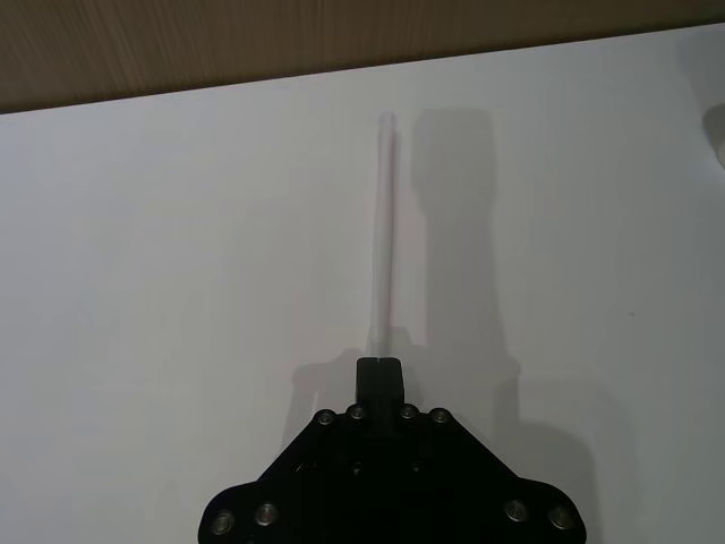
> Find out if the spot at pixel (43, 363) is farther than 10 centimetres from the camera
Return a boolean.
true
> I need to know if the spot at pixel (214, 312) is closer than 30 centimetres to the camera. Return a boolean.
true
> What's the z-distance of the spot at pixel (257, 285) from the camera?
The camera is separated from the spot at pixel (257, 285) by 20.8 centimetres.
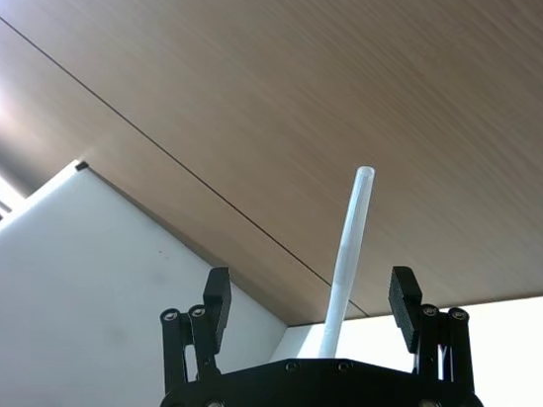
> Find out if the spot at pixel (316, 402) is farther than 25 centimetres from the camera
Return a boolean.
false
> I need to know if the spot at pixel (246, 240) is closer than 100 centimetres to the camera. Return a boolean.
true
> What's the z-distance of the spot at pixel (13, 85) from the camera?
The camera is separated from the spot at pixel (13, 85) by 80.3 centimetres.
